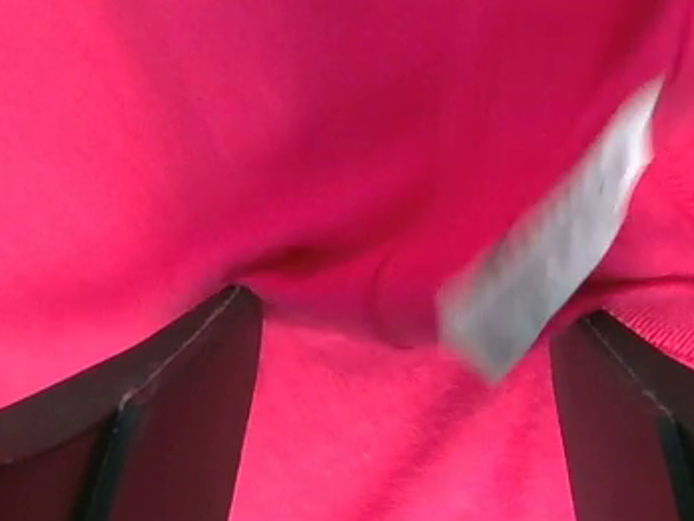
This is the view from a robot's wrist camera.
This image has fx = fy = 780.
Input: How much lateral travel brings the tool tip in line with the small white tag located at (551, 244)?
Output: Around 2.6cm right.
